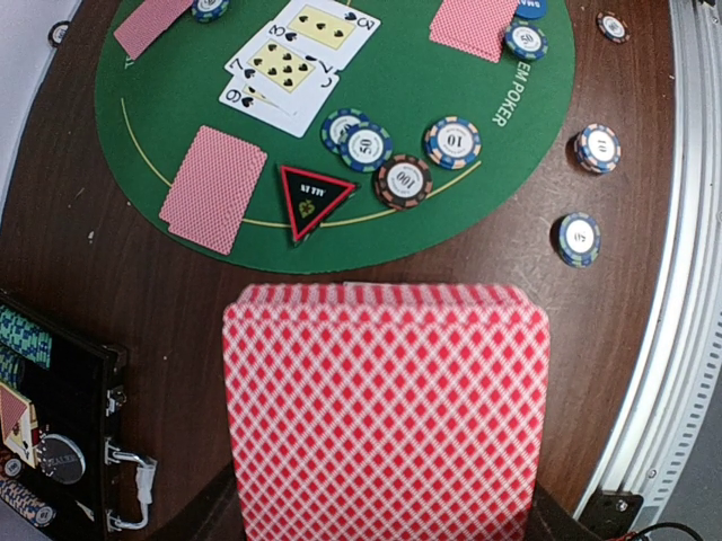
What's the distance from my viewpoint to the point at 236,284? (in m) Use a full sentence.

Seen from the camera, the point at 236,284 lies at a depth of 0.294 m.

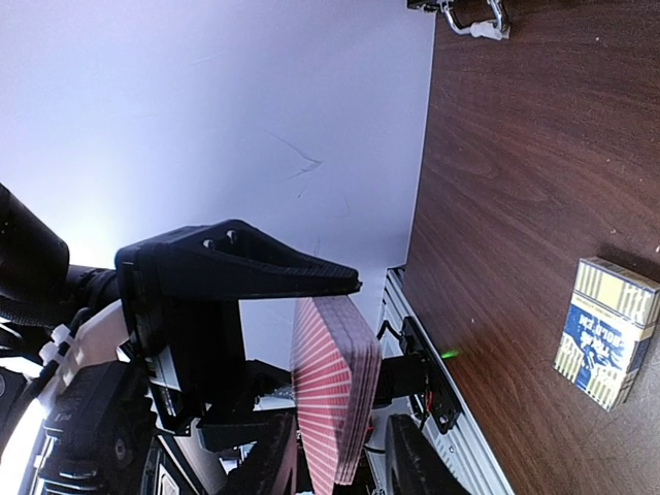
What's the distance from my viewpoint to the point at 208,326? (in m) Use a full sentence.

Seen from the camera, the point at 208,326 lies at a depth of 0.166 m.

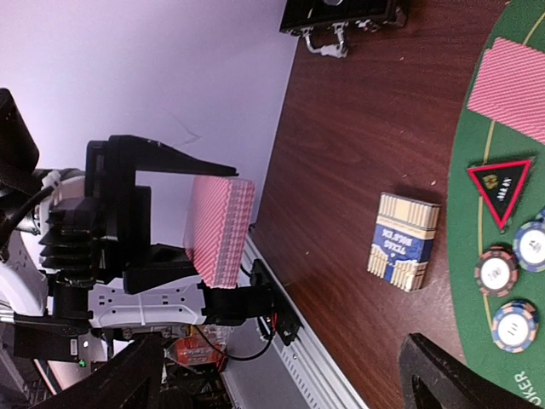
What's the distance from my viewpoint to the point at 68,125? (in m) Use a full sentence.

Seen from the camera, the point at 68,125 lies at a depth of 0.449 m.

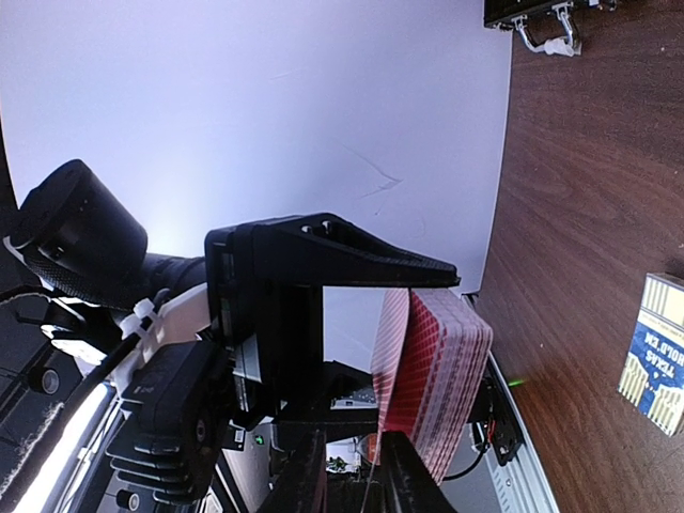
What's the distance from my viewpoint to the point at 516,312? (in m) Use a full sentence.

Seen from the camera, the point at 516,312 lies at a depth of 0.429 m.

